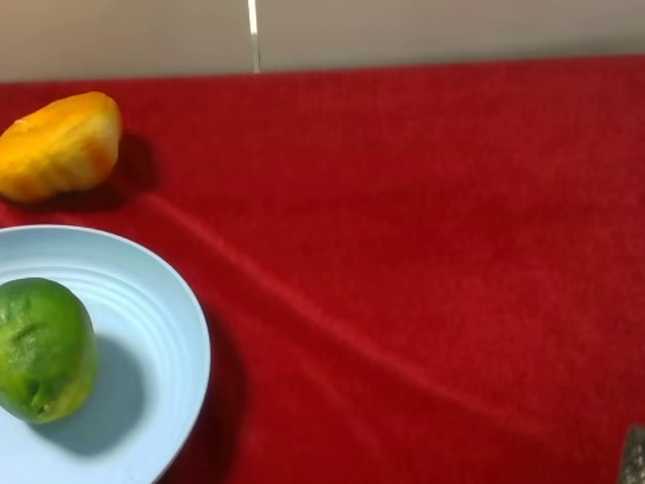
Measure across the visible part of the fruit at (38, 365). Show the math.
Real size ≈ 7.5 cm
Edge pixels: (21, 279), (50, 421)
Size in the image = √((50 - 21)² + (421 - 279)²) = 145 px
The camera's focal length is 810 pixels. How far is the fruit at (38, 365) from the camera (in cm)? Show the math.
Distance from the camera = focal length × real size / size in the image = 810 × 7.5 / 145 = 41.9 cm
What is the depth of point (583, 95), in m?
0.635
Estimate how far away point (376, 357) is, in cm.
46.6
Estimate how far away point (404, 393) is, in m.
0.449
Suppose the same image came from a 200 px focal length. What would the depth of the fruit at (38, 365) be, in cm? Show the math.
Distance from the camera = focal length × real size / size in the image = 200 × 7.5 / 145 = 10.3 cm
